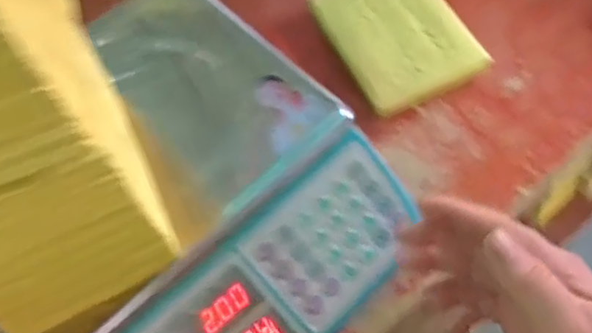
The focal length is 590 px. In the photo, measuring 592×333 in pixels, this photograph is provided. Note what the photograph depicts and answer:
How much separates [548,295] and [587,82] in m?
0.323

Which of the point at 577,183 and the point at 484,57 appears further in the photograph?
the point at 577,183

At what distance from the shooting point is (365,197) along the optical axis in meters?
0.450

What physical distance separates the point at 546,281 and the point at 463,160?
23.5cm

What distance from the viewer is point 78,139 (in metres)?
0.312

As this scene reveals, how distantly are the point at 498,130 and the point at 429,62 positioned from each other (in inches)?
3.61

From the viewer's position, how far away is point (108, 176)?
1.106 ft

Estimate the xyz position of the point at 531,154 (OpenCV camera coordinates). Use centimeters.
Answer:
(21.0, -1.1, 51.2)

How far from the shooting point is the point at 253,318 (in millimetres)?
430

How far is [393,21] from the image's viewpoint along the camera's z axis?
569mm

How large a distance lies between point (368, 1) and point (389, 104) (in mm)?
118

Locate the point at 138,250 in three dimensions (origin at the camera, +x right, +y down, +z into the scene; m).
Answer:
(-0.098, 0.052, 0.383)

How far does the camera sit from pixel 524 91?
541mm

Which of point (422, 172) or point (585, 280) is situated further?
point (422, 172)

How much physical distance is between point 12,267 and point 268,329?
172mm

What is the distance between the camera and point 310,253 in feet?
1.440

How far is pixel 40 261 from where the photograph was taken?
354 mm

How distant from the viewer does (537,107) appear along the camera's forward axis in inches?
20.94

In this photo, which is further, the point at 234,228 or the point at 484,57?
the point at 484,57

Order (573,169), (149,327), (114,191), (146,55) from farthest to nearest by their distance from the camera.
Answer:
(573,169) → (146,55) → (149,327) → (114,191)

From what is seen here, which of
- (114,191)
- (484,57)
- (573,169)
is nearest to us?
(114,191)

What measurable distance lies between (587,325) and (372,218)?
7.71 inches

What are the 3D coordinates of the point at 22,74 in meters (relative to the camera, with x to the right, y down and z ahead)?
(-0.124, -0.042, 0.279)
